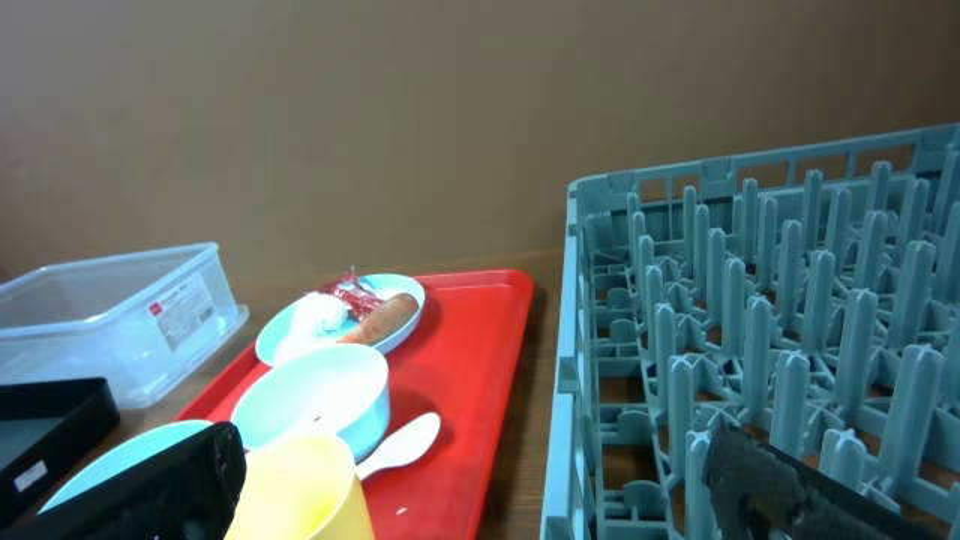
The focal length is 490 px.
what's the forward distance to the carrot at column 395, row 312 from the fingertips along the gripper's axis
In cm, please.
35.4 centimeters
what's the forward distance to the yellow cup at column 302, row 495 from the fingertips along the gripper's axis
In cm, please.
12.6 centimeters
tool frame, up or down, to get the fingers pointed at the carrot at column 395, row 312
Down
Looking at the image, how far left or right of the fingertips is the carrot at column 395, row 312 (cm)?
8.2 centimeters to the left
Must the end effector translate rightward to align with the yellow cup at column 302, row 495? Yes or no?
No
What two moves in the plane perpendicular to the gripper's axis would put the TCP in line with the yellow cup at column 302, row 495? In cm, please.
10.0 centimeters to the left / 16.3 centimeters down
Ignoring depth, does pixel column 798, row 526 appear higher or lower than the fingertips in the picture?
Lower
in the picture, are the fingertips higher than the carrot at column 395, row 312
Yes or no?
No
